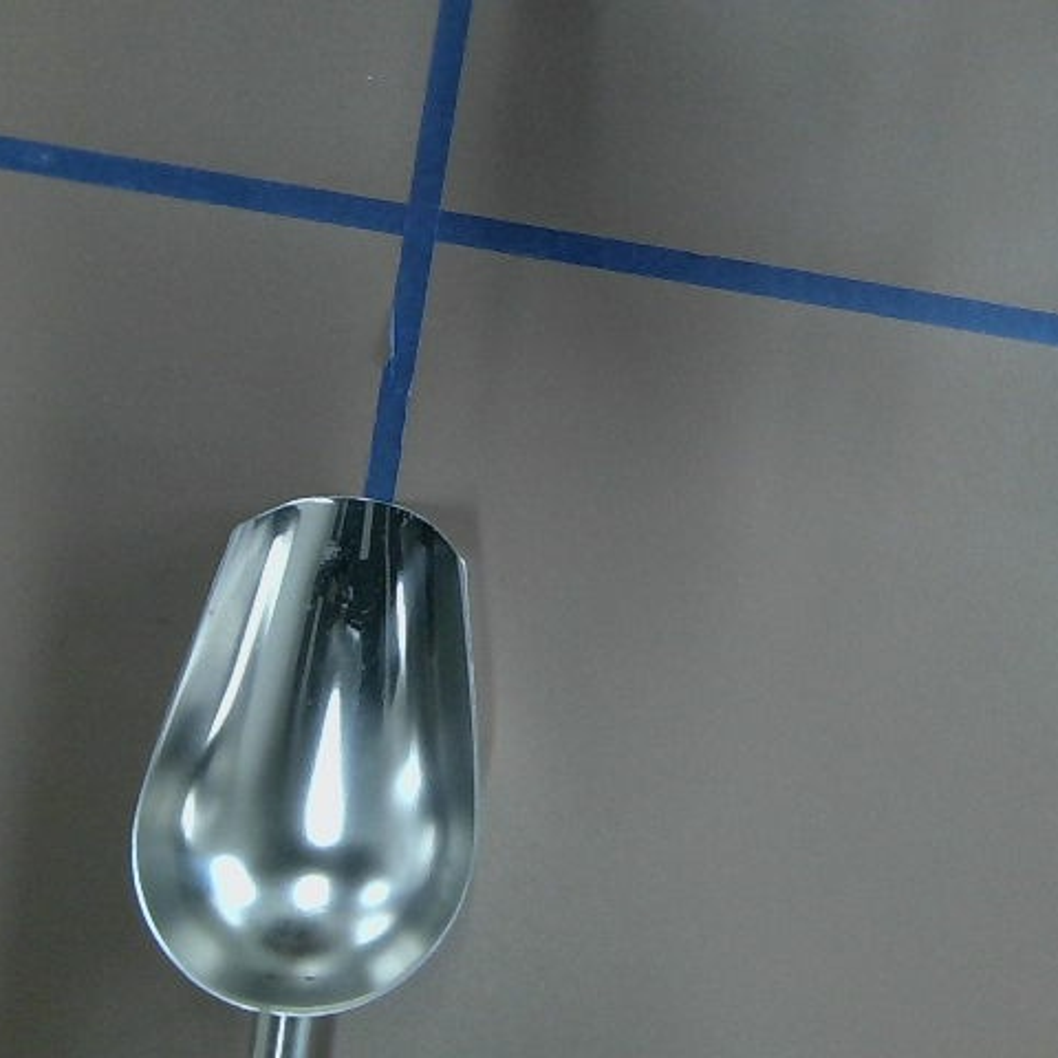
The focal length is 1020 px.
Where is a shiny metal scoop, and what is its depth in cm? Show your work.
Location: (307, 805)
Endpoints: (146, 776), (474, 776)
Size in the image = 474 - 146 = 328 px
Physical size ≈ 9.5 cm
Depth = focal length · physical size / size in the image = 1020 · 9.5 / 328 = 29.5 cm
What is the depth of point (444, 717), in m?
0.313
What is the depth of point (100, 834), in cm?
32.8
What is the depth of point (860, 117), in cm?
32.6
